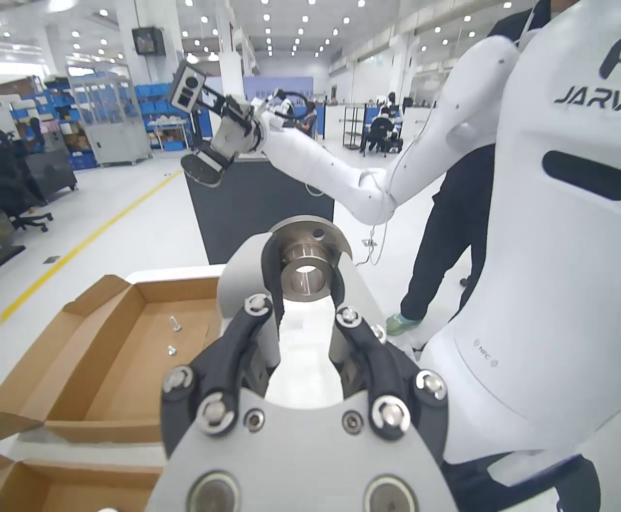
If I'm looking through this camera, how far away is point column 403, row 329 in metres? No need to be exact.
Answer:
1.4 m
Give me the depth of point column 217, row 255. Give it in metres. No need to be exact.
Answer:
1.4 m
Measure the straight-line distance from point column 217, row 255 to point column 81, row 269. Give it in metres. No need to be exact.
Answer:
1.5 m
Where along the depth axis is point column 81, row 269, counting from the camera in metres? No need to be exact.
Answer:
1.9 m
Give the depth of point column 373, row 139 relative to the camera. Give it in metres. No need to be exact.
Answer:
4.9 m
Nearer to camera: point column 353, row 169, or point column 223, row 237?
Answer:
Point column 353, row 169
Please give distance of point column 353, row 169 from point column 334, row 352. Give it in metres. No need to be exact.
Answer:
0.5 m
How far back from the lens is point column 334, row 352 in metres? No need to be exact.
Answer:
0.1 m
